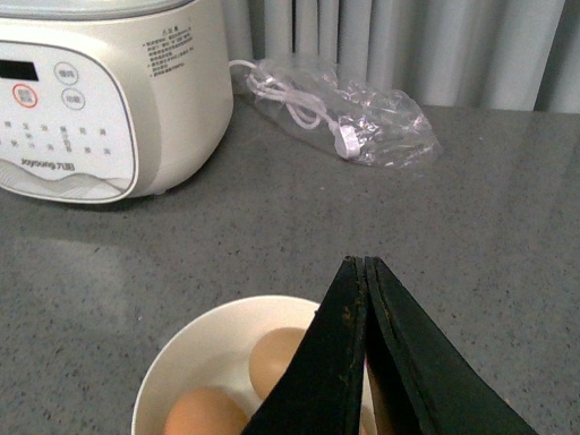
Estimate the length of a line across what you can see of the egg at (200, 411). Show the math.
Real size ~ 3.3 cm
Opposite edges: (170, 411), (241, 411)
Size in the image = 241 - 170 = 71 px
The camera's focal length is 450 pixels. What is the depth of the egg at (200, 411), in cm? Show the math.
Distance = focal length * real size / size in the image = 450 * 3.3 / 71 = 20.9 cm
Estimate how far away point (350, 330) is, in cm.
7.4
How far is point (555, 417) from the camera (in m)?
0.25
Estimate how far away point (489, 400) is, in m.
0.06
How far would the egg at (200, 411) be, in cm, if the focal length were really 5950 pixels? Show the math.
Distance = focal length * real size / size in the image = 5950 * 3.3 / 71 = 276.5 cm
